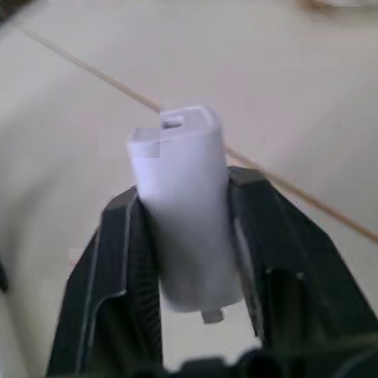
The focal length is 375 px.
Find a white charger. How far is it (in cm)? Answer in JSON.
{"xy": [182, 215], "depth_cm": 8.2}
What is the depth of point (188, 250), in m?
0.084
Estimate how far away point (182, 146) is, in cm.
7.8
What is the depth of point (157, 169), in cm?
8.0
